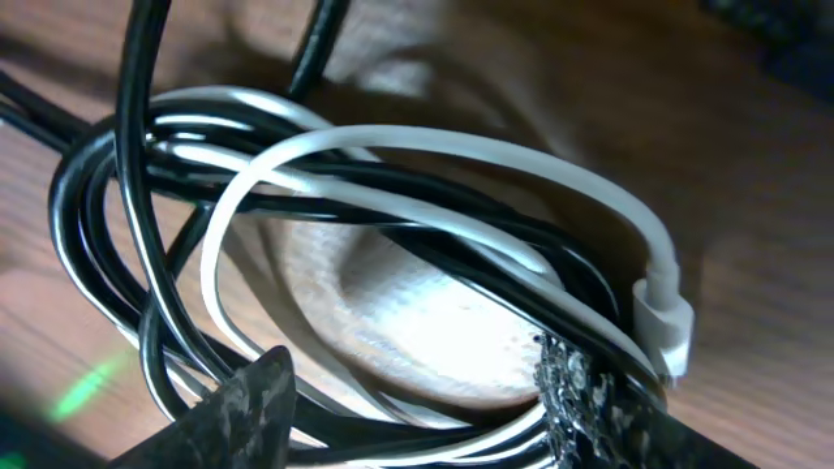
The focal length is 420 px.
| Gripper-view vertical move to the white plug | up |
